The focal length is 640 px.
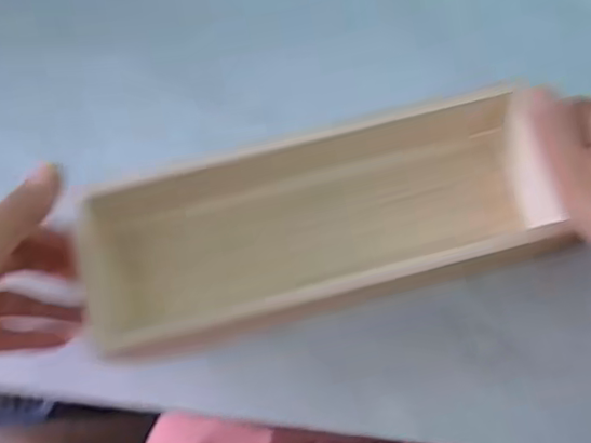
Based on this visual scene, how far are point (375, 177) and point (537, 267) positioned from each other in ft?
0.398

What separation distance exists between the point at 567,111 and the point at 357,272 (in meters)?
0.155

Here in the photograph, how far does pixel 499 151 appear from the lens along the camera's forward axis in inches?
14.93

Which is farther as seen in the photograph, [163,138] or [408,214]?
[163,138]

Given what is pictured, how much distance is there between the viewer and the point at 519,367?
401mm

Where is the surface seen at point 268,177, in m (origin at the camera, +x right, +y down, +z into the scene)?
(-0.017, -0.027, 0.394)

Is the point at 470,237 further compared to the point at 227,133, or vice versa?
the point at 227,133

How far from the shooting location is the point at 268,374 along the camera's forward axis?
15.42 inches

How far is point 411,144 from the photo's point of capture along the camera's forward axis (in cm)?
39.0

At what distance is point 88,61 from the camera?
0.467 m

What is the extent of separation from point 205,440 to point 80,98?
0.266 m

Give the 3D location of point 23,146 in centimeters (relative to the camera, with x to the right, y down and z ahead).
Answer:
(-19.2, -5.3, 45.8)

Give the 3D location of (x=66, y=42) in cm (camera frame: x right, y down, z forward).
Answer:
(-16.6, -13.0, 46.9)

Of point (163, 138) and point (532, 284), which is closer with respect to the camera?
point (532, 284)

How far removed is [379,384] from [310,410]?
4.6 cm

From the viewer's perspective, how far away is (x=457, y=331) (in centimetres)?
40.1

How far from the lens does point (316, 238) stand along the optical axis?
39.8 cm

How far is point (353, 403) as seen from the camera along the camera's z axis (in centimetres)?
39.1

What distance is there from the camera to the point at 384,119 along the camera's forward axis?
392mm

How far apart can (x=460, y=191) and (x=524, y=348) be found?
0.111 m

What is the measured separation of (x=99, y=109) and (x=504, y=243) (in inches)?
11.56
